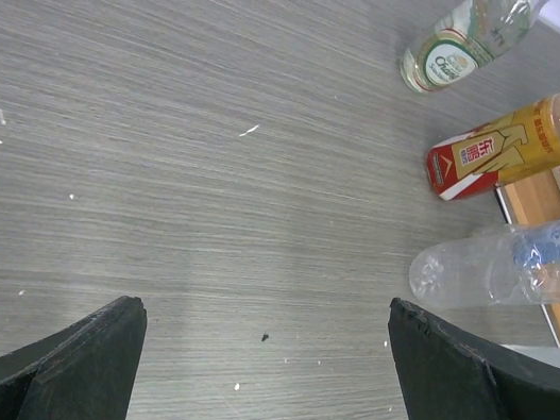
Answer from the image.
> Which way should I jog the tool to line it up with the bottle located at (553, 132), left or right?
Right, that's it.
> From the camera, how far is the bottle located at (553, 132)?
35.5 centimeters or so.
